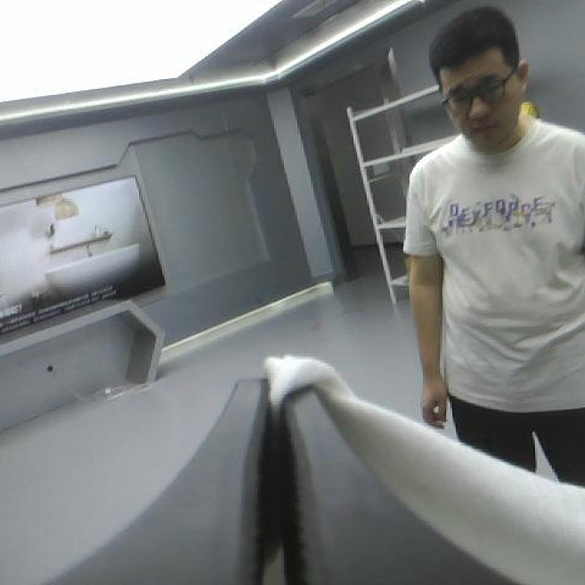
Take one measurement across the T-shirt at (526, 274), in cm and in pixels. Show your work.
Actual size: about 45.9 cm
Opposite edges: (501, 154), (554, 408)
Apparent size = sqrt((554 - 501)^2 + (408 - 154)^2) = 259 px
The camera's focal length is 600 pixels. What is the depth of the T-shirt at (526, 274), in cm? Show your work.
Distance from the camera = focal length * actual size / apparent size = 600 * 45.9 / 259 = 106.3 cm
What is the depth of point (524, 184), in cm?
100.5
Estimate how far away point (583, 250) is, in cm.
102.6
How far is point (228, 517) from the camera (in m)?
0.07
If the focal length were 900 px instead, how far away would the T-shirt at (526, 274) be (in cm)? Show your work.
Distance from the camera = focal length * actual size / apparent size = 900 * 45.9 / 259 = 159.5 cm
